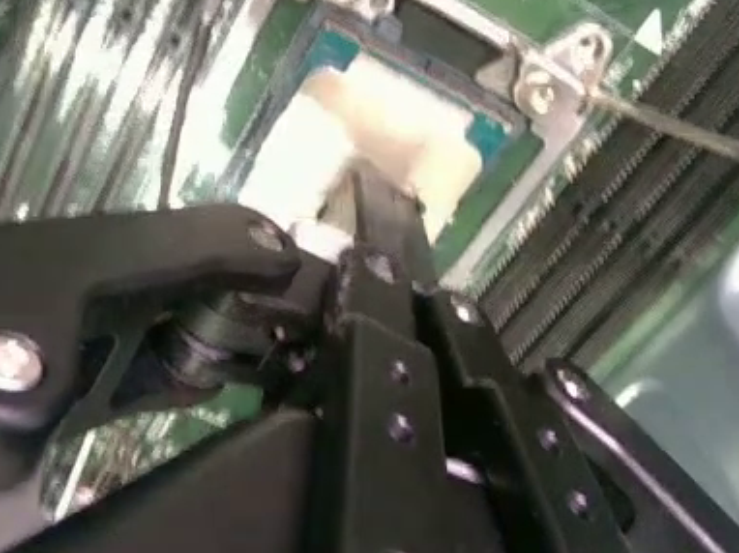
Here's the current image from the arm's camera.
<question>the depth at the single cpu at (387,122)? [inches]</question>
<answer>roughly 6.3in</answer>
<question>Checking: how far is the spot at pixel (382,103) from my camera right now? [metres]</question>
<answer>roughly 0.157m</answer>
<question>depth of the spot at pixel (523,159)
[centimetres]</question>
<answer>roughly 17.3cm</answer>
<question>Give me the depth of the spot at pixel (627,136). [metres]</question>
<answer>roughly 0.173m</answer>
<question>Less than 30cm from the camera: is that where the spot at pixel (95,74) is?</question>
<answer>yes</answer>
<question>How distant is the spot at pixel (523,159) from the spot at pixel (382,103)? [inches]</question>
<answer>roughly 1.4in</answer>
